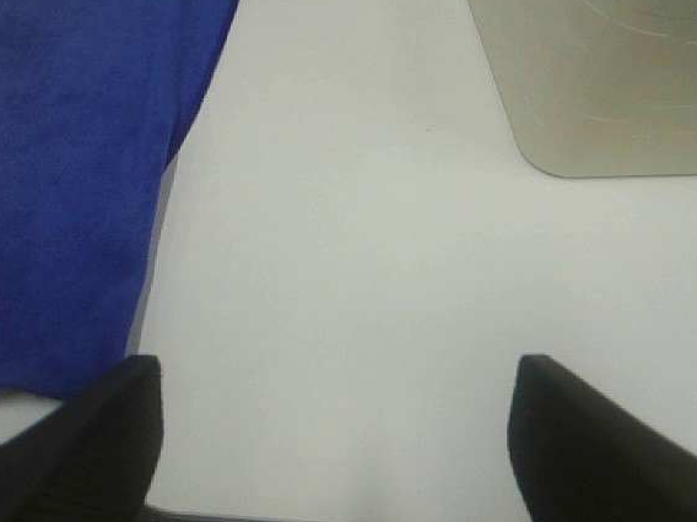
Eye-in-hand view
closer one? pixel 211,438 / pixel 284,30 pixel 211,438
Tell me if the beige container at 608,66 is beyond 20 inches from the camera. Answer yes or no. no
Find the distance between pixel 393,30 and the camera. 19.9 inches
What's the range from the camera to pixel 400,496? 12.5 inches
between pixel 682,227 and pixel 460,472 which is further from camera pixel 682,227
